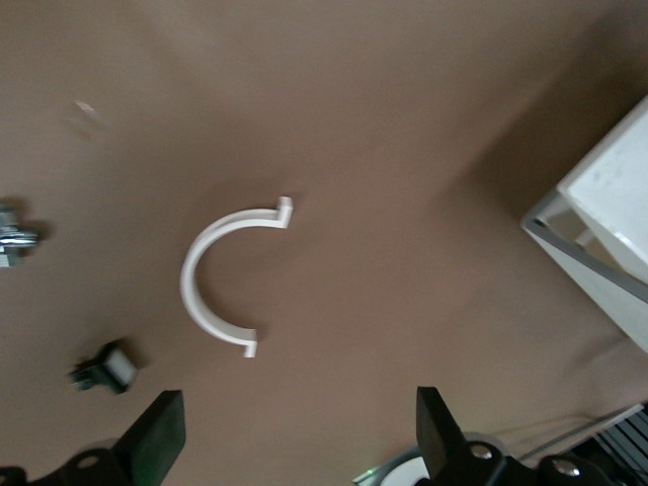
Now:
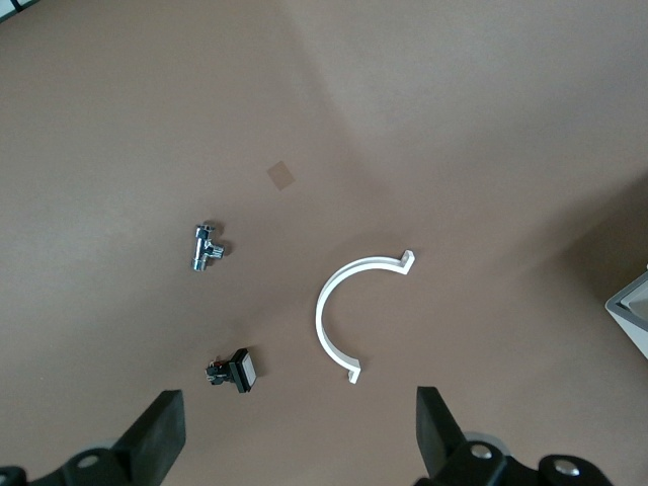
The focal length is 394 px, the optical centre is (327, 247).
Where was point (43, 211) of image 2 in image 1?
out of view
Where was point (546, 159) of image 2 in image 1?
[439, 54]
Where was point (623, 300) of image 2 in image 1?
[539, 215]
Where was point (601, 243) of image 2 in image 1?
[514, 153]
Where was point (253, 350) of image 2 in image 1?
[124, 342]
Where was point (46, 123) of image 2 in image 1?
out of view
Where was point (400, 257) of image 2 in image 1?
[275, 207]
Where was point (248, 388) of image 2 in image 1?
[126, 387]
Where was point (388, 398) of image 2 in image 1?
[297, 362]
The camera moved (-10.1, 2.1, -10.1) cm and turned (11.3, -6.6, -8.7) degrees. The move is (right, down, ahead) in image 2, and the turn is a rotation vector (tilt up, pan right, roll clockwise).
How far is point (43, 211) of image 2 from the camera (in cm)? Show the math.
Same point in image 1: out of view, so can't triangulate
Depth by eye ≈ 48.5 cm
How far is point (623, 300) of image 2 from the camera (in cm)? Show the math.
Same point in image 1: (539, 215)
Lens distortion: small
Without the rotation = (539, 215) rotated by (-11.3, 6.6, 8.7) degrees = (601, 332)
Disparity in y = 332 - 300 = 32 px
Pixels from centre = 332 - 247 = 85 px
Depth = (focal length × move down - pixels from centre × move ahead) / disparity = (394 × 2.1 - 85 × (-10.1)) / 32 = (827.4 - (-858.5)) / 32 = 1685.9 / 32 = 52.7 cm
